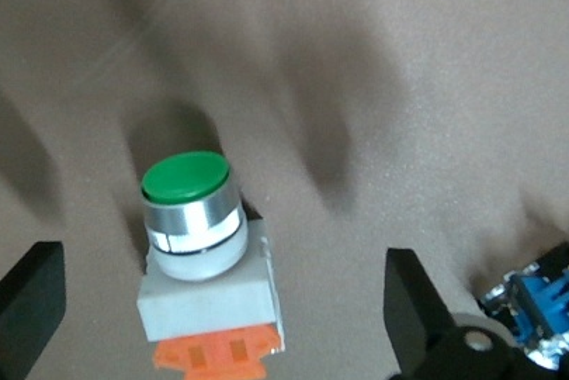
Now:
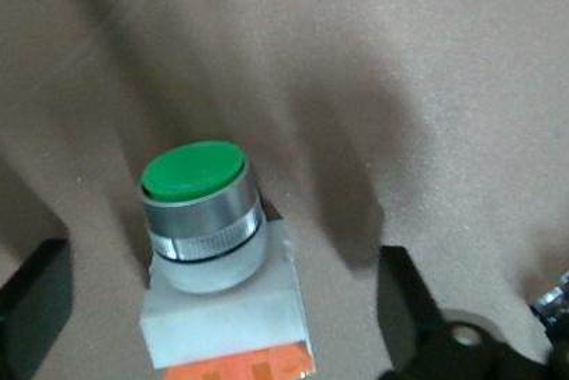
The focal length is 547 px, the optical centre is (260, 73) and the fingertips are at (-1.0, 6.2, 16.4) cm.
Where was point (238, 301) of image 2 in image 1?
[220, 288]
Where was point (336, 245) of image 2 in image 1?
[309, 242]
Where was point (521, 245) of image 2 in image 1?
[470, 248]
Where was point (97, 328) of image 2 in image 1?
[100, 306]
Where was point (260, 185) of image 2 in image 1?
[243, 188]
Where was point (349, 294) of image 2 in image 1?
[319, 285]
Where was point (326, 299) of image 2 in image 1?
[299, 288]
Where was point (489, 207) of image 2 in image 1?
[444, 213]
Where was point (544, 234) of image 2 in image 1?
[490, 239]
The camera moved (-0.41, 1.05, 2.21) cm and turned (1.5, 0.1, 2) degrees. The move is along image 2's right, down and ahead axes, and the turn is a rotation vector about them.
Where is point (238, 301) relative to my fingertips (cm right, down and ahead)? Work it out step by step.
In image 1: (220, 288)
Lens distortion: small
Without the rotation = (220, 288) rotated by (-1.5, -0.1, -2) degrees = (226, 306)
Parallax in x = 226 - 238 = -12 px
Pixels from centre = 226 - 260 = -34 px
Depth = (focal length * move right - pixels from centre * move ahead) / parallax = (547 * (-0.41) - (-34) * 2.21) / (-12) = (-224.27 - (-75.14)) / (-12) = -149.13 / (-12) = 12.4 cm
Right of the camera = (x - centre x) * depth / focal length = (238 - 260) * 12.4 / 547 = -0.5 cm
Down from the camera = (y - centre y) * depth / focal length = (301 - 73) * 12.4 / 547 = 5.2 cm
Offset = (right, down, depth) - fingertips = (-0.5, 5.2, 12.4) - (-1.0, 6.2, 16.4) = (0.5, -1.0, -4.0) cm
Between the fingers? maybe
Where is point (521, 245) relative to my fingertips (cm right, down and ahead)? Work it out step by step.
In image 1: (470, 248)
Lens distortion: small
Without the rotation = (470, 248) rotated by (-1.5, -0.1, -2) degrees = (477, 256)
Parallax in x = 477 - 521 = -44 px
Pixels from centre = 477 - 260 = 217 px
Depth = (focal length * move right - pixels from centre * move ahead) / parallax = (547 * (-0.41) - 217 * 2.21) / (-44) = (-224.27 - 479.57) / (-44) = -703.84 / (-44) = 16.0 cm
Right of the camera = (x - centre x) * depth / focal length = (521 - 260) * 16.0 / 547 = 7.6 cm
Down from the camera = (y - centre y) * depth / focal length = (245 - 73) * 16.0 / 547 = 5.0 cm
Offset = (right, down, depth) - fingertips = (7.6, 5.0, 16.0) - (-1.0, 6.2, 16.4) = (8.6, -1.2, -0.4) cm
Between the fingers? no
